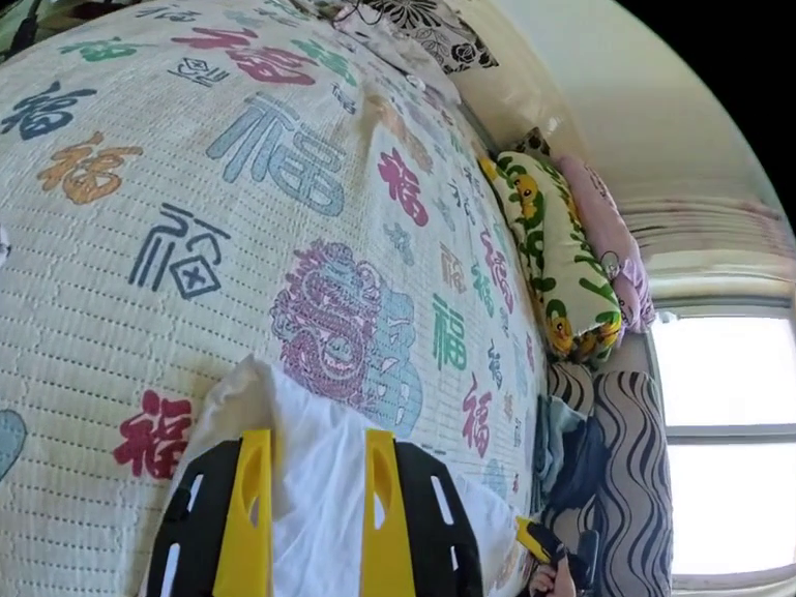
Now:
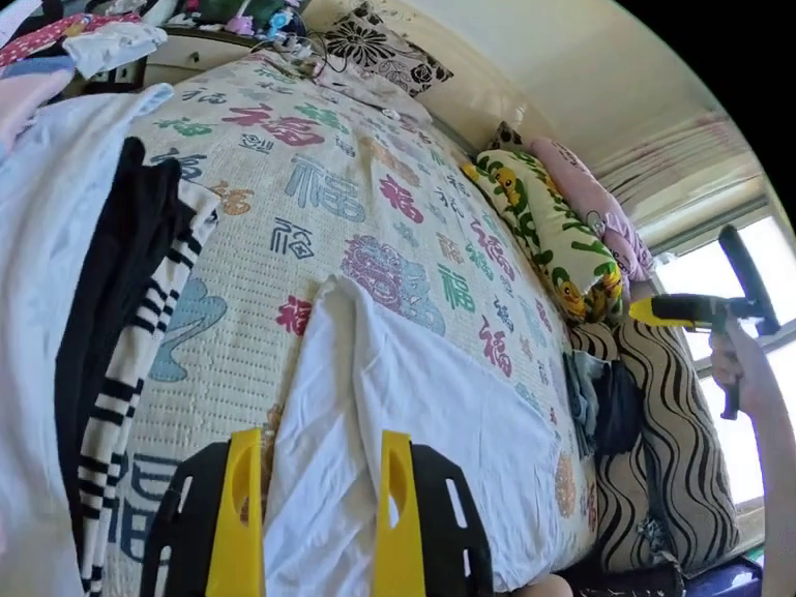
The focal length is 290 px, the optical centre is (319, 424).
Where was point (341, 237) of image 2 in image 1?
[287, 245]
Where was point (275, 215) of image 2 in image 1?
[166, 199]
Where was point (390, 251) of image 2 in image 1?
[369, 275]
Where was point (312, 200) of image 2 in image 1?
[254, 168]
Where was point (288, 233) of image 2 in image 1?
[178, 238]
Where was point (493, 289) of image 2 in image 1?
[490, 330]
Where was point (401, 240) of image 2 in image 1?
[390, 253]
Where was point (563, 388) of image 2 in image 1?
[531, 441]
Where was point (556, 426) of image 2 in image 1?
[515, 495]
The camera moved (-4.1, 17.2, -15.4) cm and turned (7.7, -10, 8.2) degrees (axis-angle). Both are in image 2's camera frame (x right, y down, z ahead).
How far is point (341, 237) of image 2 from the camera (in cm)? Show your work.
In image 1: (287, 245)
Lens distortion: too large to triangulate
Depth: about 40.5 cm
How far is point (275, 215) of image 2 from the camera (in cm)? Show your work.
In image 1: (166, 199)
Lens distortion: too large to triangulate
Depth: about 35.2 cm
